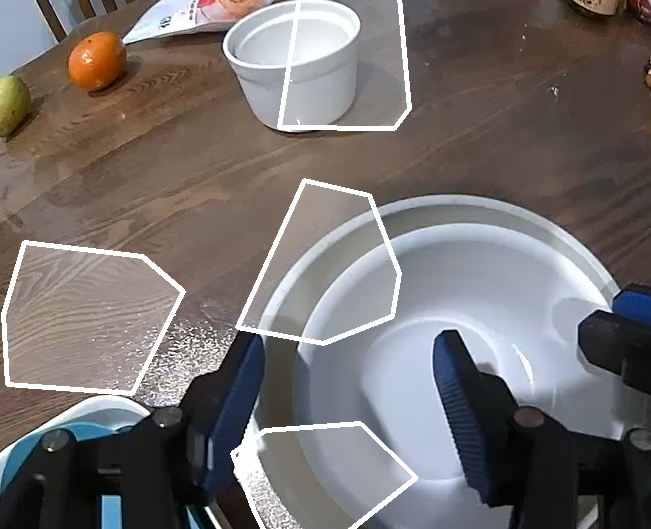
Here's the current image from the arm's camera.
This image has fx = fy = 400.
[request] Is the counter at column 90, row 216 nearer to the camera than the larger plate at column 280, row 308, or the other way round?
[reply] The closer one is the larger plate.
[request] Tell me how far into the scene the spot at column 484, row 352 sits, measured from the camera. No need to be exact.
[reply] About 15 cm.
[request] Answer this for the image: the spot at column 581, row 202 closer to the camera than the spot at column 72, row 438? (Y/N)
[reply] N
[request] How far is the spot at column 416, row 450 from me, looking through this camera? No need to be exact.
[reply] Around 14 cm.
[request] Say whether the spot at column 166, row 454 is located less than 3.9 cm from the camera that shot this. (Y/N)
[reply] N
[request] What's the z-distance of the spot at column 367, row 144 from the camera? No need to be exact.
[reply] 24 cm or so.
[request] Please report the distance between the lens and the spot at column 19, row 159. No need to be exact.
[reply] About 30 cm from the camera.
